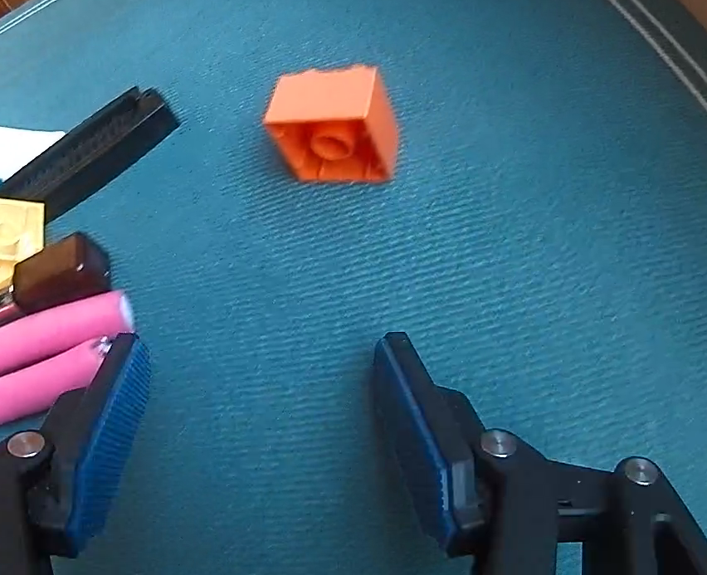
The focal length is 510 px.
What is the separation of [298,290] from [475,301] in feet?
0.17

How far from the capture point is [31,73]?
0.910 ft

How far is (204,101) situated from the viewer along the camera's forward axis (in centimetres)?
20.3

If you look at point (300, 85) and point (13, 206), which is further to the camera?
point (13, 206)

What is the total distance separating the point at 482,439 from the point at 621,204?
0.09 m

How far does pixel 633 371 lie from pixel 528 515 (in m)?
0.06

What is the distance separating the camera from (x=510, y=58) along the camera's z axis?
0.563 ft

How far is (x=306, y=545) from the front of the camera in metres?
0.12

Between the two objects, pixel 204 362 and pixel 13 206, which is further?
pixel 13 206

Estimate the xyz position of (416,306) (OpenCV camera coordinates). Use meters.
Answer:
(0.017, 0.005, 0.137)

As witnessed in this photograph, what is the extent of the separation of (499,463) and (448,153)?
0.347 feet

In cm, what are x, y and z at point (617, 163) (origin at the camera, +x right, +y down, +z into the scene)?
(8.4, -3.5, 14.1)

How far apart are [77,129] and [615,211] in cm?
20.6

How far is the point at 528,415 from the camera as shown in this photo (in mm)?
117

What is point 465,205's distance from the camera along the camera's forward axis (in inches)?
5.82

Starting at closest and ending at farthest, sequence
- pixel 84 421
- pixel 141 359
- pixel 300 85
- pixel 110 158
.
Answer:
pixel 84 421, pixel 141 359, pixel 300 85, pixel 110 158

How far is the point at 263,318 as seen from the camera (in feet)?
0.48

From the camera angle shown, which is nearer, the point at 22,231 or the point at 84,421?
the point at 84,421

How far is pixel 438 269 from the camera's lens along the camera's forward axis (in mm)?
141

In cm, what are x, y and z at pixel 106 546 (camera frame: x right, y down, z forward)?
(-6.7, 7.9, 12.2)

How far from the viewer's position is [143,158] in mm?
194

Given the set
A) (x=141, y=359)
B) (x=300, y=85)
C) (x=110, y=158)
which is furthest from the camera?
(x=110, y=158)
